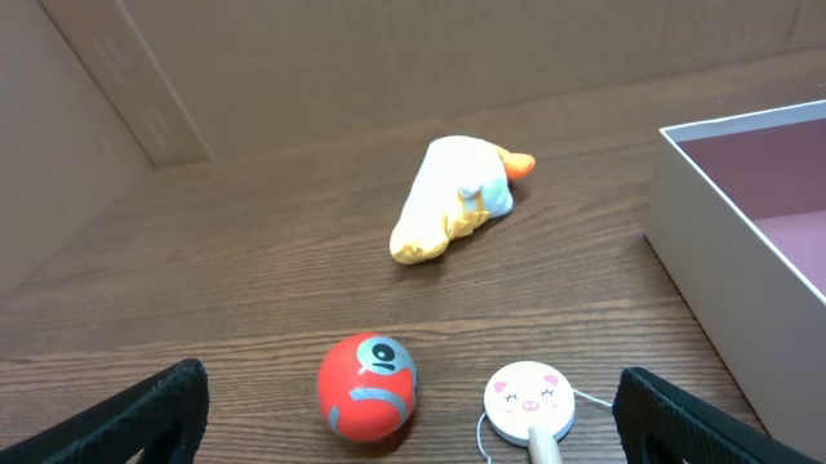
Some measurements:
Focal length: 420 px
- If the round pig-faced rattle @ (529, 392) and the red ball were packed into a tray keeping their left-to-right order from the photo, which end would the red ball go in, right or left?
- left
- If the picture were gradually cropped from its left side, which of the red ball or the round pig-faced rattle would survive longer?
- the round pig-faced rattle
